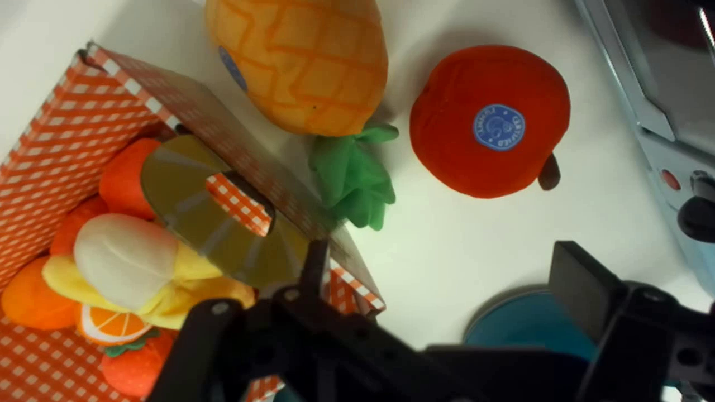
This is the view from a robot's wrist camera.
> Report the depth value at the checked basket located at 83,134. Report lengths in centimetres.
around 21 centimetres
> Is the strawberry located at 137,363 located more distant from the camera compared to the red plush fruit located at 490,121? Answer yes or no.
yes
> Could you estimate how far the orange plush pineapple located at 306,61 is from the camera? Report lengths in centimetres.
around 18 centimetres
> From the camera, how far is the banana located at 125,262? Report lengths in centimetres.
around 23 centimetres
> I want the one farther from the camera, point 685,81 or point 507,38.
point 507,38
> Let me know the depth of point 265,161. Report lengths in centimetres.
around 24 centimetres
